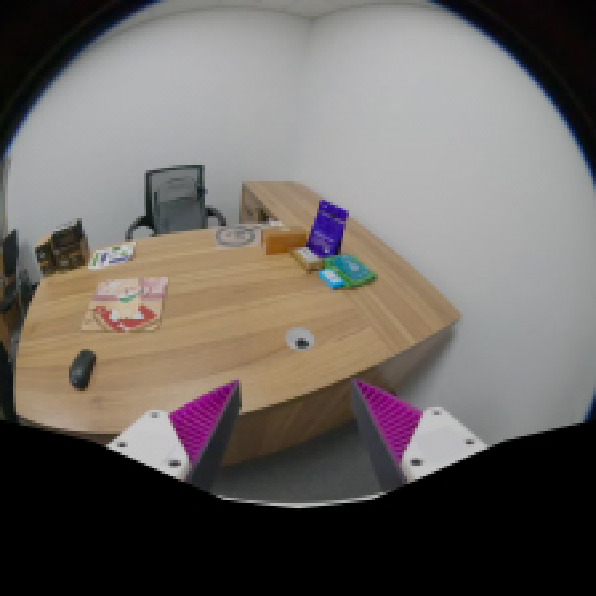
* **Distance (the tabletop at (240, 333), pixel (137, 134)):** 180 centimeters
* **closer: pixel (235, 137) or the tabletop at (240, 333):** the tabletop at (240, 333)
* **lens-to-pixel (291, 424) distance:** 60 centimeters
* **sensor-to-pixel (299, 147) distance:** 166 centimeters
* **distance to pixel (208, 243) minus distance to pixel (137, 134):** -28 centimeters
